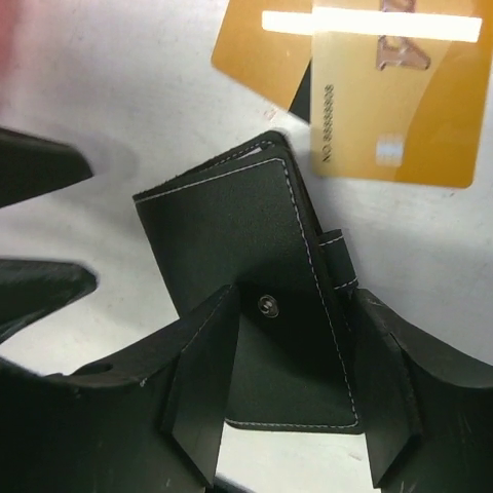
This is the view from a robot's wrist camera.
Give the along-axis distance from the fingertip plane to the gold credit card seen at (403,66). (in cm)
Approximately 3.8 cm.
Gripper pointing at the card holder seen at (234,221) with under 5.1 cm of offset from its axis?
Yes
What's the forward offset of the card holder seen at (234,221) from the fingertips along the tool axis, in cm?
Around 1.4 cm to go.
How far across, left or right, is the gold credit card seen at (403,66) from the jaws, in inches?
My estimate is 1.3 in right.
